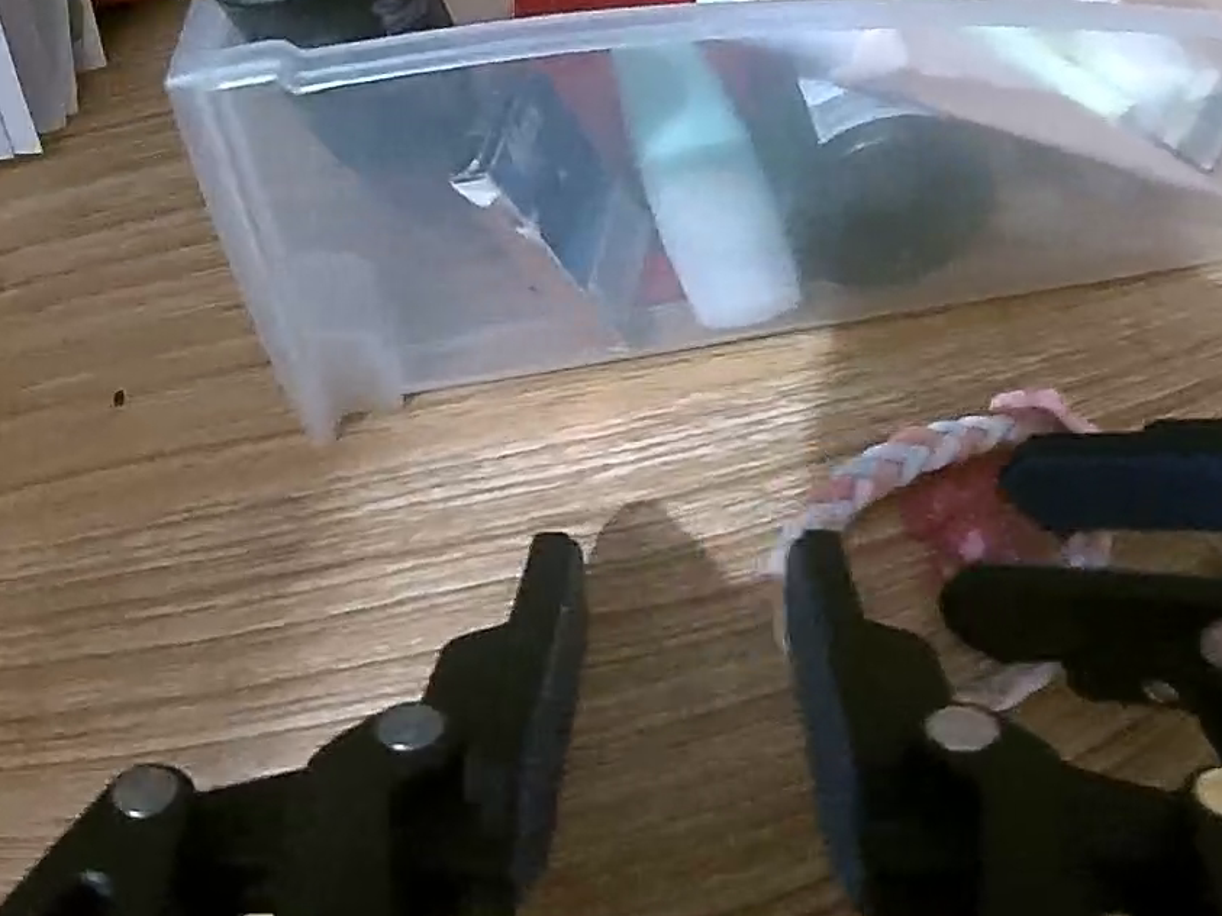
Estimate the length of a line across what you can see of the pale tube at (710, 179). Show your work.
Real size ≈ 1.8 cm
Opposite edges: (646, 201), (760, 163)
Apparent size = √((760 - 646)² + (201 - 163)²) = 120 px
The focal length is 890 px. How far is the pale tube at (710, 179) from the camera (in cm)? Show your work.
Depth = focal length · real size / apparent size = 890 · 1.8 / 120 = 13.3 cm
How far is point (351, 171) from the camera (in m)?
0.11
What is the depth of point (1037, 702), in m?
0.13
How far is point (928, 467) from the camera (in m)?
0.15
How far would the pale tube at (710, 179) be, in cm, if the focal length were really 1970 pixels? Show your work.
Depth = focal length · real size / apparent size = 1970 · 1.8 / 120 = 29.6 cm
